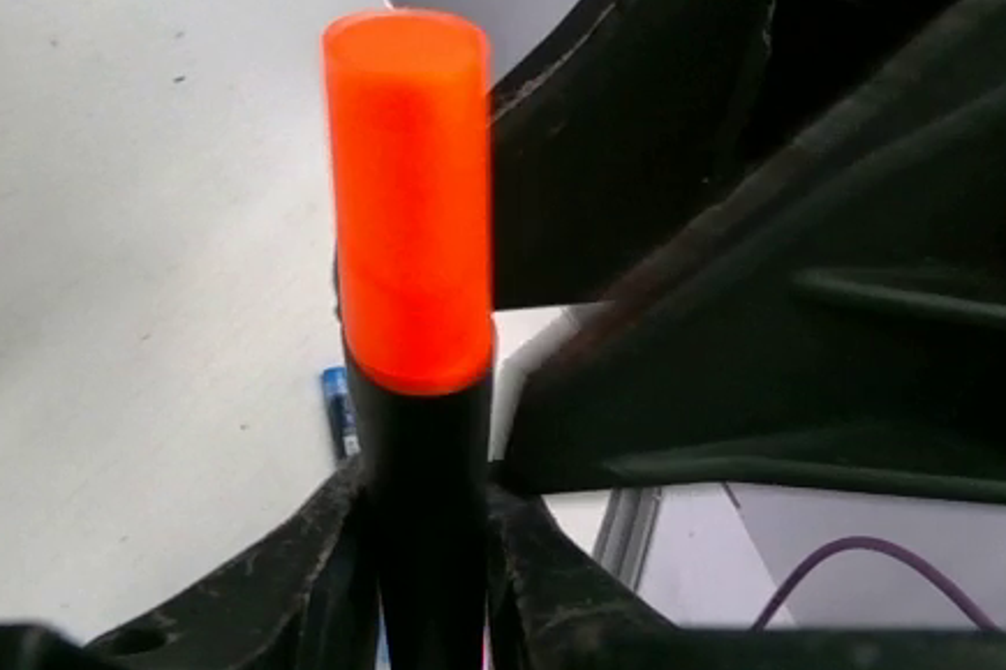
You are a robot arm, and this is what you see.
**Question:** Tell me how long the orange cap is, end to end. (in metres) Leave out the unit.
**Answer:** 0.035

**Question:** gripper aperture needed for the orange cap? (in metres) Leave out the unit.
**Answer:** 0.014

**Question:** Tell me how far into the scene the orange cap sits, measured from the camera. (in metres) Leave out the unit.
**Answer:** 0.072

